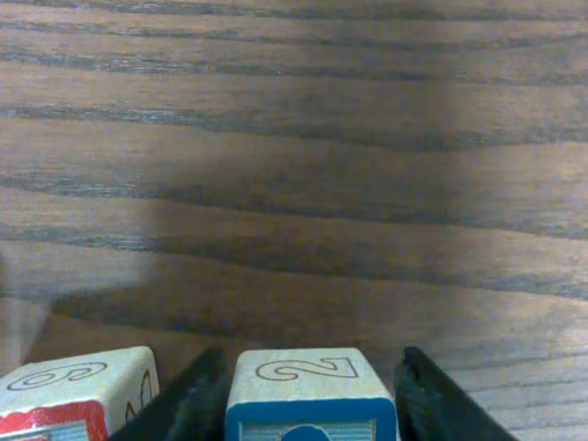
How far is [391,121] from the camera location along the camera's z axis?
0.105m

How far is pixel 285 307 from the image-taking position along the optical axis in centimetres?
10.4

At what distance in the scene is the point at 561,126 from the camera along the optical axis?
0.108m

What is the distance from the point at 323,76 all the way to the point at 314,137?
15 mm

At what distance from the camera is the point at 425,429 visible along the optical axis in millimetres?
66

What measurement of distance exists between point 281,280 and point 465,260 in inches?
1.78

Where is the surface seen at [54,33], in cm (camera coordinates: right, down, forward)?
(-5.5, -4.3, 10.1)

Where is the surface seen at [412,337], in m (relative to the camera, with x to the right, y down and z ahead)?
(0.029, 0.028, 0.106)

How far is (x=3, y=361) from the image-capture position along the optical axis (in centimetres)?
10.0

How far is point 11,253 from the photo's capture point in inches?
3.95

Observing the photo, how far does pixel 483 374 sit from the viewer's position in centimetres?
10.7

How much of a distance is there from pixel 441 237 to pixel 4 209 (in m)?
0.101

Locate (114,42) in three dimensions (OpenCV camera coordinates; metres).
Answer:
(-0.041, -0.041, 0.102)

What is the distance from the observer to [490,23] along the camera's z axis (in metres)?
0.107

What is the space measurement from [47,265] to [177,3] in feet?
0.221

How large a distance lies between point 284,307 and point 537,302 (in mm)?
63

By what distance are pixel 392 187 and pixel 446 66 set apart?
0.107 feet

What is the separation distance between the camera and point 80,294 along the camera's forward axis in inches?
3.99
